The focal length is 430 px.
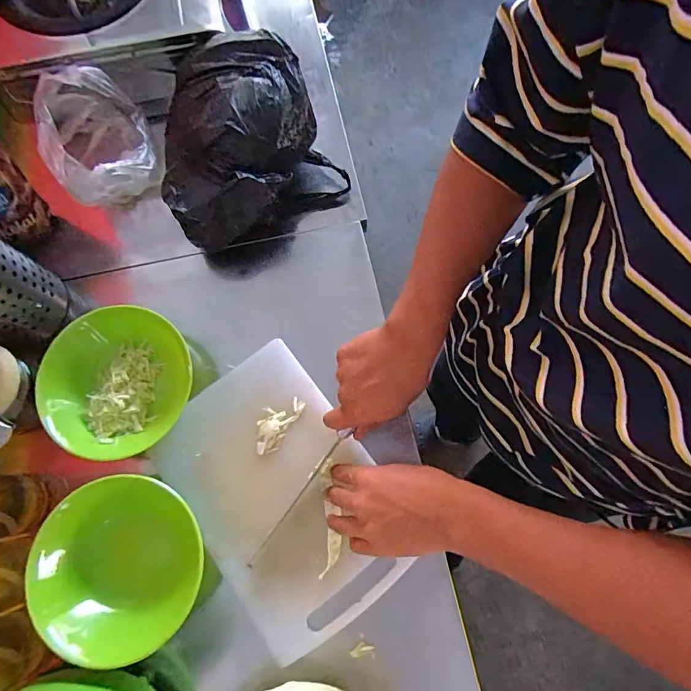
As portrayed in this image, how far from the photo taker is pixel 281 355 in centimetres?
53.3

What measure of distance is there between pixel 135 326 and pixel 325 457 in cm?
27.9

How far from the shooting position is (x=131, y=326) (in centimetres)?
52.1

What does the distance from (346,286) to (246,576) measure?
38.9 centimetres

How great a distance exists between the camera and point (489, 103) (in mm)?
356

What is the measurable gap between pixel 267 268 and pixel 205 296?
90 mm

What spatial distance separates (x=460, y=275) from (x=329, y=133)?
14.17 inches

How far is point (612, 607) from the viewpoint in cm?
27.2

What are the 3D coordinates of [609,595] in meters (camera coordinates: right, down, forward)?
(0.169, 0.161, 0.275)

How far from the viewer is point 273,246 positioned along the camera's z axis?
587 mm

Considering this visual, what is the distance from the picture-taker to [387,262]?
4.986 feet

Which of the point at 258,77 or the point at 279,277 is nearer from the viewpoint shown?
the point at 258,77

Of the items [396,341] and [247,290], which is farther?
[247,290]

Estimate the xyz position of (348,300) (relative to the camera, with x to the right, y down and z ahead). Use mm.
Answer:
(4, -66, 634)

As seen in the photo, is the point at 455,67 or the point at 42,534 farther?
the point at 455,67

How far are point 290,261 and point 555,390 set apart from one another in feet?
1.232

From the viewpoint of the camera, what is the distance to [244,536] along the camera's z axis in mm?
481

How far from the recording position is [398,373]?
0.419m

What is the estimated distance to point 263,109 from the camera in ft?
1.636

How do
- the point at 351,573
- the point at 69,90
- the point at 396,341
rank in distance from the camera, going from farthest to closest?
the point at 69,90 > the point at 351,573 > the point at 396,341

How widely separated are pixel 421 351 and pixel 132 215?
46.3 cm

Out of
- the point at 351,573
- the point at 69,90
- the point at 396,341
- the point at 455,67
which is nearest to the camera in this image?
the point at 396,341

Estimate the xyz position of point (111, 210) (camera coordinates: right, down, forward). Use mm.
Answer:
(-323, -186, 593)
